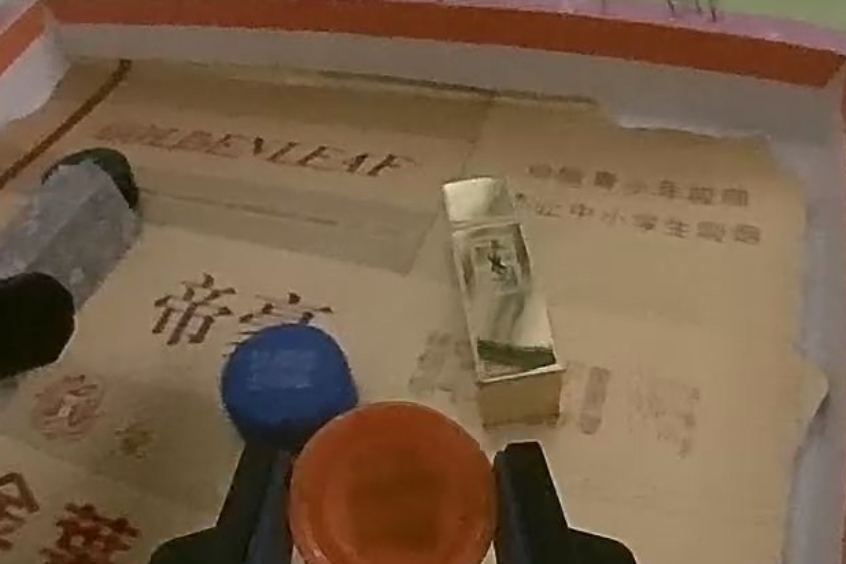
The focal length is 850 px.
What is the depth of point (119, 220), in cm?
18.3
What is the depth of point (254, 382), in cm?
18.4
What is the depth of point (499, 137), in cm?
25.6
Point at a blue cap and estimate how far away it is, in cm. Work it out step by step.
Pixel: (287, 384)
Edges: (229, 421), (337, 345)
Apparent span = √((337 - 229)² + (421 - 345)²) = 132 px
Actual span ≈ 3.0 cm
Distance from the camera = focal length × actual span / apparent span = 850 × 3.0 / 132 = 19.3 cm
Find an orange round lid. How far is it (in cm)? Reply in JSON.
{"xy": [391, 500], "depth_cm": 11.7}
